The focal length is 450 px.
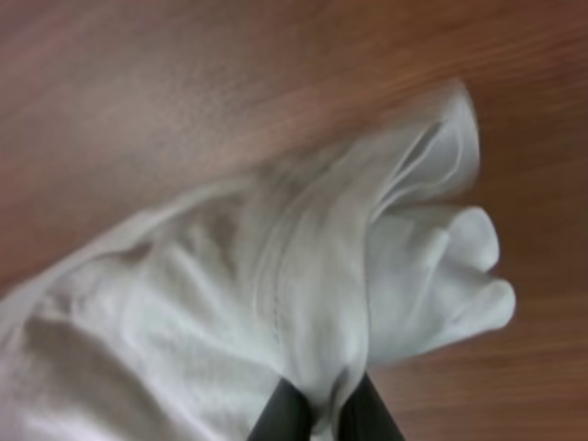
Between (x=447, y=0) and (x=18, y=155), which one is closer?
(x=447, y=0)

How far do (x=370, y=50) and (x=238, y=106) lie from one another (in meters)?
0.082

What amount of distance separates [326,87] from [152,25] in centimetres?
11.0

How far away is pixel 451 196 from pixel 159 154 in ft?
0.590

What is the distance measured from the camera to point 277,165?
0.263 metres

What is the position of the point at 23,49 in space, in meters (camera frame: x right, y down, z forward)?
(-0.176, -0.112, 0.310)

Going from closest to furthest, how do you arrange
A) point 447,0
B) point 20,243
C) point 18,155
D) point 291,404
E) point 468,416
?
point 291,404 → point 447,0 → point 468,416 → point 18,155 → point 20,243

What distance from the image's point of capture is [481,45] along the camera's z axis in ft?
0.665

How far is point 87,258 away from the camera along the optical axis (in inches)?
13.65

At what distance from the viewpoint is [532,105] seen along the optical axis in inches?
7.93

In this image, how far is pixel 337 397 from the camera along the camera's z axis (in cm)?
7.6

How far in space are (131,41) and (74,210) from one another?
0.132m

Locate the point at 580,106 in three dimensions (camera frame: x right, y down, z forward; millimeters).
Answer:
(130, -52, 194)

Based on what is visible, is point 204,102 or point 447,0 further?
point 204,102

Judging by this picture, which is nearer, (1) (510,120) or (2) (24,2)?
(1) (510,120)

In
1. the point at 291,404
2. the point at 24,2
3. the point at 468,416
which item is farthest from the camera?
the point at 24,2

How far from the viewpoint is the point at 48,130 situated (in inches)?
12.73

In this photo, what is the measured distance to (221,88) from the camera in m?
0.262

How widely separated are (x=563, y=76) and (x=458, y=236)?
0.287 ft

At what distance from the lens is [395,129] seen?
229 mm

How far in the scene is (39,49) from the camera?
30.5cm

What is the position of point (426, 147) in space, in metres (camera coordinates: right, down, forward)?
(0.067, -0.037, 0.224)

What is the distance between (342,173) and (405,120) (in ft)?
0.140
